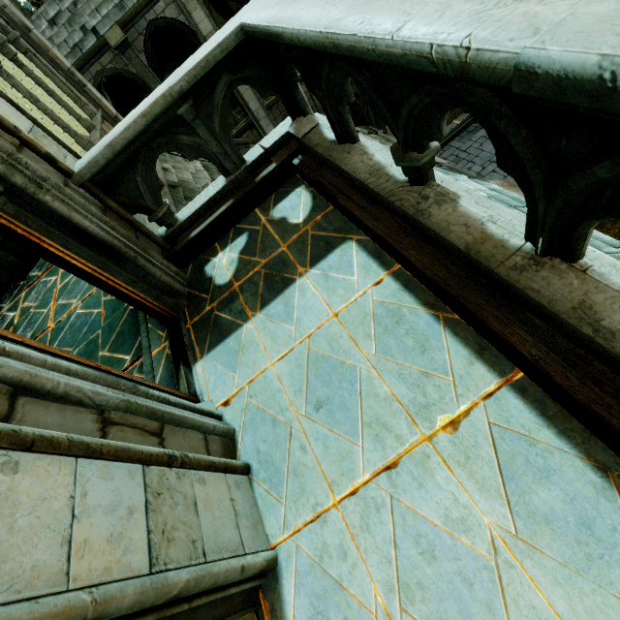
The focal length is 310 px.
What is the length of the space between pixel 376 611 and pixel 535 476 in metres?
0.94

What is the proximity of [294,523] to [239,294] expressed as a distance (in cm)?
188

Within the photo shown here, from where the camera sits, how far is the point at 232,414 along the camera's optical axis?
90.8 inches

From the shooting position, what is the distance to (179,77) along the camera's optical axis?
2.65 meters

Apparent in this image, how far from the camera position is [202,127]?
9.90ft

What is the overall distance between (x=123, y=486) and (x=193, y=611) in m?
0.61

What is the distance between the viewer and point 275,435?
206cm

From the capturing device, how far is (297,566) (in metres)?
1.64

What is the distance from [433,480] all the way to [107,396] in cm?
165

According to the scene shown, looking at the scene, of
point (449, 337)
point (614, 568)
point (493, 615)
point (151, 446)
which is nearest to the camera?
point (614, 568)

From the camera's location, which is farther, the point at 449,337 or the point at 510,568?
the point at 449,337

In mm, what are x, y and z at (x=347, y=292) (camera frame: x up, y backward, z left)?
(136, -2348, -282)

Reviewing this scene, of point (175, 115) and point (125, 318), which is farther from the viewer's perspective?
point (125, 318)

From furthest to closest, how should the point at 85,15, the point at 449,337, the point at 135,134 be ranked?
the point at 85,15
the point at 135,134
the point at 449,337

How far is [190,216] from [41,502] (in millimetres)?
3001

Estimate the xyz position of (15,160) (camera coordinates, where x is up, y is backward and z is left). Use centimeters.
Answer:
(108, -223, 212)

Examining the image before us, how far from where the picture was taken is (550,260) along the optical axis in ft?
4.81

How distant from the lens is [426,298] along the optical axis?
2.02 meters

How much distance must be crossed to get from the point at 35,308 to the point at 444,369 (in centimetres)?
697

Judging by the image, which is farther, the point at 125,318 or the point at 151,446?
the point at 125,318

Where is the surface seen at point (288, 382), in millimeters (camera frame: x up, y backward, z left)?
(-515, -2211, 155)

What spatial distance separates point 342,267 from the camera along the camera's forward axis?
8.16ft

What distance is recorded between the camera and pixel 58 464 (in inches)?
44.4
